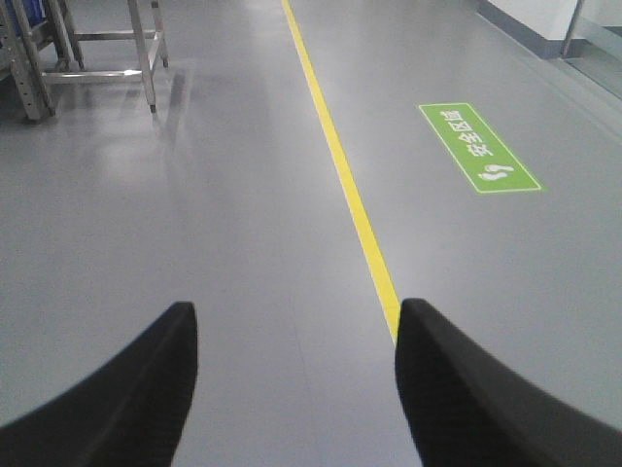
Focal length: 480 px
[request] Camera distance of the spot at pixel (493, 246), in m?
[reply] 1.614 metres
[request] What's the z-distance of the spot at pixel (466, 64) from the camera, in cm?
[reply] 285.2 centimetres
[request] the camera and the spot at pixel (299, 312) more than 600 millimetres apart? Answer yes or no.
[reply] yes
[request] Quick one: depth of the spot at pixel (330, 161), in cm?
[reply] 200.0 centimetres
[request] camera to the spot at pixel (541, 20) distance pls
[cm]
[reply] 296.5 centimetres
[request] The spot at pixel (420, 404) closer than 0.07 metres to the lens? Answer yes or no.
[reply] no
